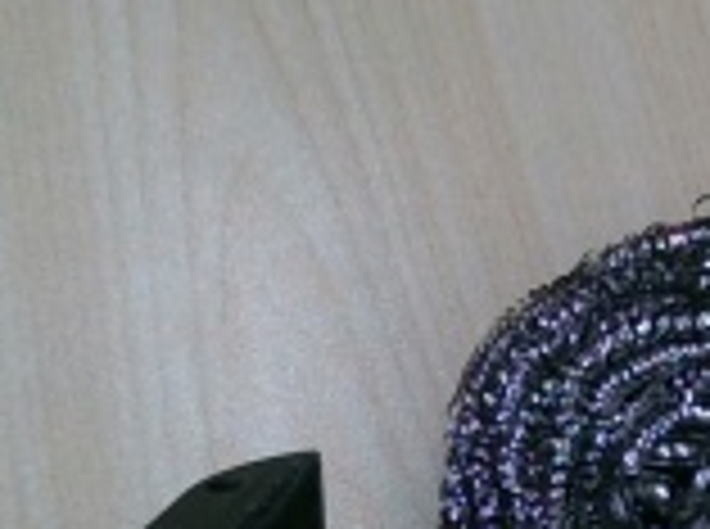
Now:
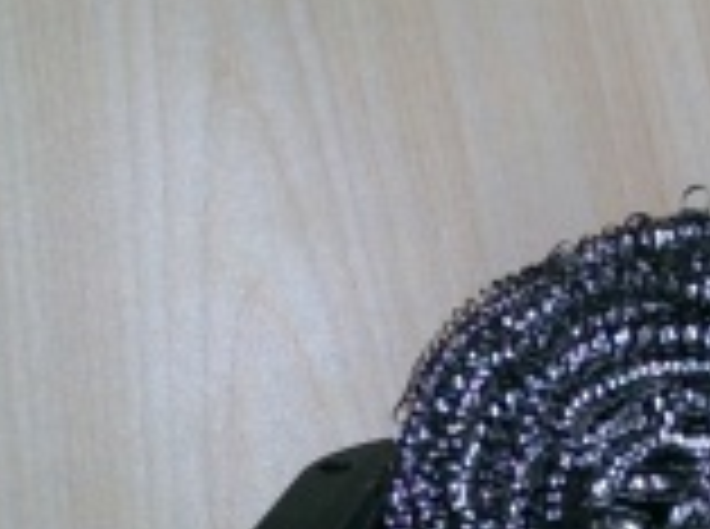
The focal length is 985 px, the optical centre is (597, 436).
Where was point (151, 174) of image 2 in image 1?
[121, 56]
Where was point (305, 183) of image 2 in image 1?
[295, 51]
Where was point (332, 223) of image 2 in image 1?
[329, 93]
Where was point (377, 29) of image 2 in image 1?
out of view
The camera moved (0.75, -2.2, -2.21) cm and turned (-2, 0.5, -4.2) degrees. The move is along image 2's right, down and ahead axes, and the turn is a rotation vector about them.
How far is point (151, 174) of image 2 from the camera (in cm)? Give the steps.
Same point in image 1: (121, 56)
Lens distortion: small
With the camera's turn undone = (121, 56) rotated by (2, -0.5, 4.2) degrees = (134, -21)
Parallax in y = -21 − 174 = -195 px
Pixels from centre = -21 − 436 = -457 px
Depth = (focal length × move down − pixels from centre × move ahead) / parallax = (985 × (-2.2) − (-457) × (-2.21)) / (-195) = (-2167 − 1009.97) / (-195) = -3176.97 / (-195) = 16.3 cm
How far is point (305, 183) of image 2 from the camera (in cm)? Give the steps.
Same point in image 1: (295, 51)
Lens distortion: small
With the camera's turn undone = (295, 51) rotated by (2, -0.5, 4.2) degrees = (312, -12)
Parallax in y = -12 − 183 = -195 px
Pixels from centre = -12 − 436 = -448 px
Depth = (focal length × move down − pixels from centre × move ahead) / parallax = (985 × (-2.2) − (-448) × (-2.21)) / (-195) = (-2167 − 990.08) / (-195) = -3157.08 / (-195) = 16.2 cm
